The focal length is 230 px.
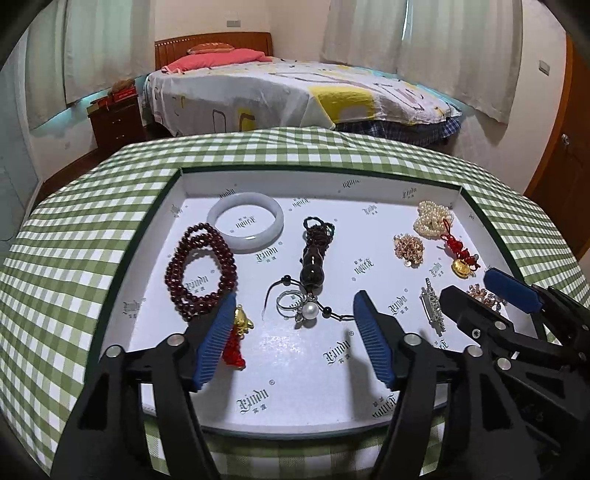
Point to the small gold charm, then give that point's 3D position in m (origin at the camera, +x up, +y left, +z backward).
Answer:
(242, 319), at (-0.050, 0.033, -0.132)

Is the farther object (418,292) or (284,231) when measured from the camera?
(284,231)

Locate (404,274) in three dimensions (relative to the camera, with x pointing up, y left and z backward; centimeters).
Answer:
(-3.0, -8.9, -17.0)

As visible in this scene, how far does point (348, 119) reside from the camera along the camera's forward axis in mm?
476

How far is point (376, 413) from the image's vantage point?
0.097 meters

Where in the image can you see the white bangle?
(245, 222)

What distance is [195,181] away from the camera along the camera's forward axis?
0.212m

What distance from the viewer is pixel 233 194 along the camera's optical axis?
21.0 cm

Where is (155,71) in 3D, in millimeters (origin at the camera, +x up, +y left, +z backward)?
(1505, 1265, -1326)

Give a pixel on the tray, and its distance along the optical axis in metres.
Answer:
(295,380), 0.113 metres

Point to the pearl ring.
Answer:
[298,307]

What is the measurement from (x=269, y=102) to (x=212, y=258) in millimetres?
456

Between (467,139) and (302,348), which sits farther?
(467,139)

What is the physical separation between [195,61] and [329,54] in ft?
3.804

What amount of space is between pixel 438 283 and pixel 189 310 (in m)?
0.194

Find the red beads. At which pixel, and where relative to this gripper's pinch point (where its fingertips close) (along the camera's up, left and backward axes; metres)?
(199, 273), offset (0.008, 0.072, -0.029)

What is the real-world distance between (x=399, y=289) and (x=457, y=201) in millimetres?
164

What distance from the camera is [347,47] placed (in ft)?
4.485

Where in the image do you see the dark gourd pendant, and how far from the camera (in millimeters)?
(312, 264), 154 millimeters

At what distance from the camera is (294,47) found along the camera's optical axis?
179.7cm

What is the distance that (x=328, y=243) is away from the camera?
182 mm

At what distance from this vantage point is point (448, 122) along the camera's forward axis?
1016 mm

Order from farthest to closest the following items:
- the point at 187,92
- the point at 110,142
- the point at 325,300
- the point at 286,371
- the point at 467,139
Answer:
the point at 110,142
the point at 467,139
the point at 187,92
the point at 325,300
the point at 286,371
